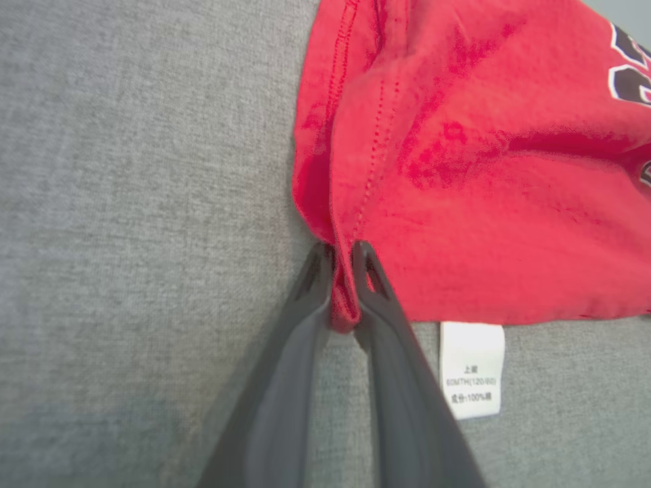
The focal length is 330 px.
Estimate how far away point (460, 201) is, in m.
0.135
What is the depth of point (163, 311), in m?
0.081
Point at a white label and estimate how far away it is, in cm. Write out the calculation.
Pixel: (470, 370)
Endpoints: (470, 418), (473, 323)
Span in the image = √((473 - 470)² + (418 - 323)²) = 95 px
Physical span ≈ 3.2 cm
Depth = focal length · physical span / span in the image = 330 · 3.2 / 95 = 11.1 cm
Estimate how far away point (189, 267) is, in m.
0.086
